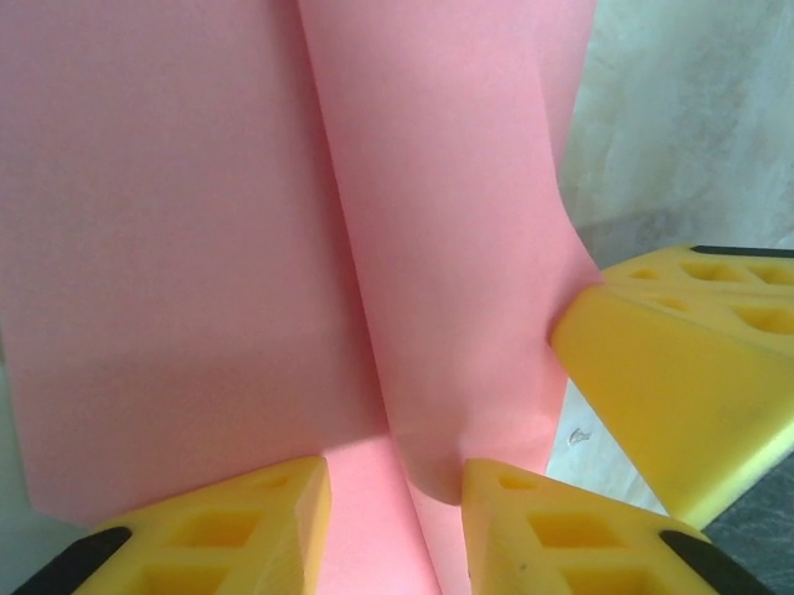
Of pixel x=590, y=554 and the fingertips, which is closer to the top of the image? the fingertips
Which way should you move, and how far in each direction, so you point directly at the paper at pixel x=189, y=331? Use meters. left 0.029 and up 0.038
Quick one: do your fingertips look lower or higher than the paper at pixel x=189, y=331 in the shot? lower
